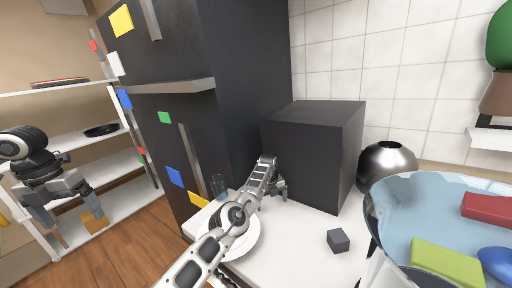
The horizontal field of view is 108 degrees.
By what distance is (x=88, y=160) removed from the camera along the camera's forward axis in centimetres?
273.6

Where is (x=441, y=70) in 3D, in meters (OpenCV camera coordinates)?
(0.768, -0.304, 0.778)

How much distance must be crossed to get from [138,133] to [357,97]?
2.868 m

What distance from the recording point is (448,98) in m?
0.797

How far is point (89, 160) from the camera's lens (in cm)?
274.4

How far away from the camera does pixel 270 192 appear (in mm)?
717

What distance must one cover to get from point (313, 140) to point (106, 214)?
274.1 cm

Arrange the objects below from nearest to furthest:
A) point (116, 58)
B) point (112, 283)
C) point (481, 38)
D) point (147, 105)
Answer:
point (481, 38), point (116, 58), point (147, 105), point (112, 283)

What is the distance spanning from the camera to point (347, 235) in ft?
2.078

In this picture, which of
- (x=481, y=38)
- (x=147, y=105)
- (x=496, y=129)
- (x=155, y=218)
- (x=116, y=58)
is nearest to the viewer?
(x=481, y=38)

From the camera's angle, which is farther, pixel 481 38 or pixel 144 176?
pixel 144 176

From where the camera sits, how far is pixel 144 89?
0.907 meters

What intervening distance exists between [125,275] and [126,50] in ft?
5.787

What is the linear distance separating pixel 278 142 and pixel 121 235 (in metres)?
2.209

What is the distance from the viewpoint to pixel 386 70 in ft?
2.909

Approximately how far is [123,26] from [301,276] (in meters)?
1.116

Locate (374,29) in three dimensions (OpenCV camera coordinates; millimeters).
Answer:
(540, -521, 855)

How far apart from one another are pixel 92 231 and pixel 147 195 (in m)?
0.648

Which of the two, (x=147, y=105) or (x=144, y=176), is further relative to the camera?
(x=144, y=176)

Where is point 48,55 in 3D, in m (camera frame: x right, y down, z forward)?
(-2.526, -1.077, 2.286)

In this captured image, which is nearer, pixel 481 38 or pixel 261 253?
pixel 261 253

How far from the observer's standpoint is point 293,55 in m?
1.126

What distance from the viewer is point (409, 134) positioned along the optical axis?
0.931 meters
